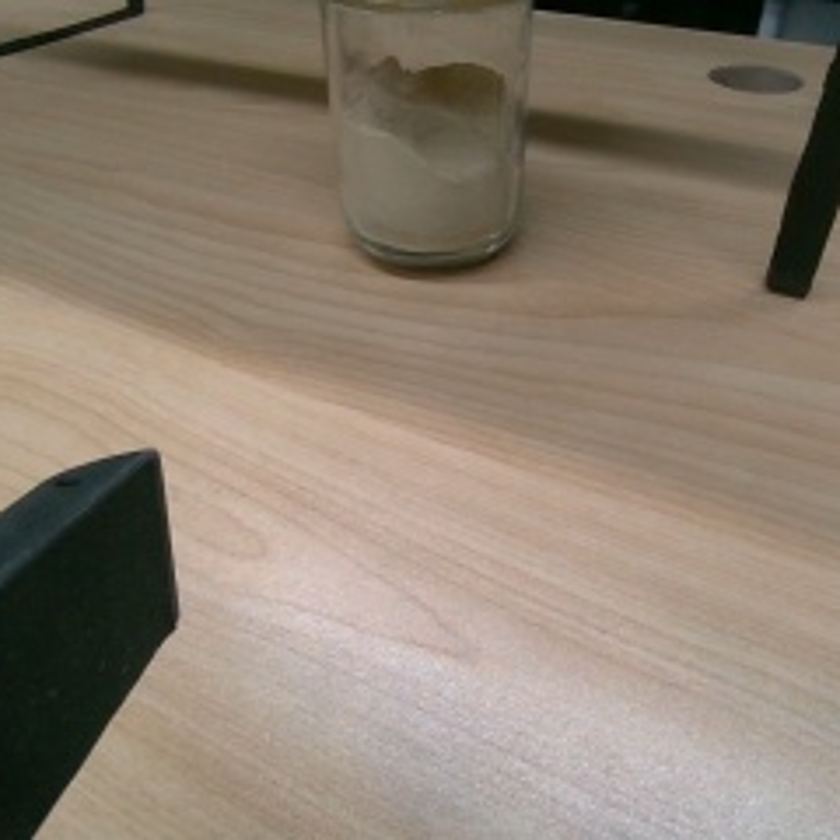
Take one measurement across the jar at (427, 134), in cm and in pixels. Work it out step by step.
Real size ≈ 5.6 cm
Edge pixels: (334, 134), (523, 134)
Size in the image = 523 - 334 = 189 px
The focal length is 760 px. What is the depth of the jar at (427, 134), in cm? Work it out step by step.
Depth = focal length * real size / size in the image = 760 * 5.6 / 189 = 22.5 cm
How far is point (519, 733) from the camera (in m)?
0.132
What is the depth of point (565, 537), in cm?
16.5
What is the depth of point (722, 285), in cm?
24.6
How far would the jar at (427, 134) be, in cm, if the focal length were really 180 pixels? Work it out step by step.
Depth = focal length * real size / size in the image = 180 * 5.6 / 189 = 5.3 cm
